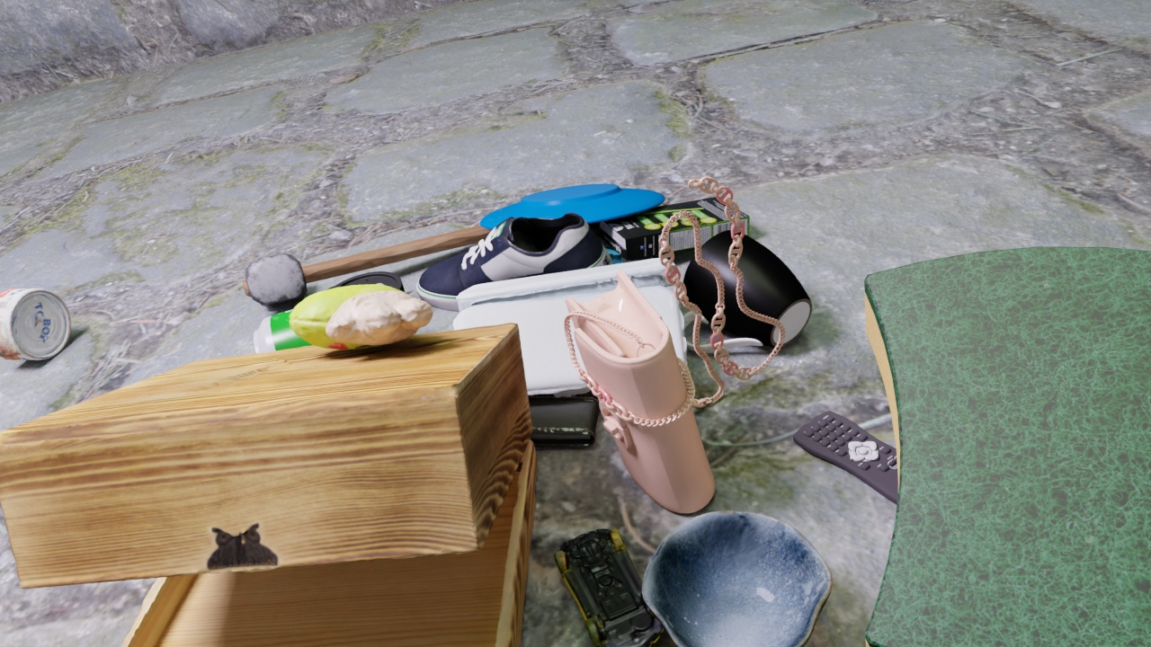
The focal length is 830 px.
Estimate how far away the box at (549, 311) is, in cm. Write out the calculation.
Endpoints: (453, 328), (674, 294)
Actual size ≈ 20.4 cm
Apparent size = √((674 - 453)² + (328 - 294)²) = 224 px
Distance = focal length × actual size / apparent size = 830 × 20.4 / 224 = 75.6 cm
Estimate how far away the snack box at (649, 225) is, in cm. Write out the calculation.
Endpoints: (608, 245), (729, 223)
Actual size ≈ 13.9 cm
Apparent size = √((729 - 608)² + (245 - 223)²) = 123 px
Distance = focal length × actual size / apparent size = 830 × 13.9 / 123 = 93.8 cm
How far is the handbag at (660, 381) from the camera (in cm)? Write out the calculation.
Endpoints: (713, 178), (677, 513)
Actual size ≈ 24.6 cm
Apparent size = √((713 - 677)² + (513 - 178)²) = 337 px
Distance = focal length × actual size / apparent size = 830 × 24.6 / 337 = 60.6 cm
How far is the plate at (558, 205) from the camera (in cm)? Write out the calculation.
Endpoints: (492, 211), (664, 202)
Actual size ≈ 20.6 cm
Apparent size = √((664 - 492)² + (211 - 202)²) = 172 px
Distance = focal length × actual size / apparent size = 830 × 20.6 / 172 = 99.4 cm
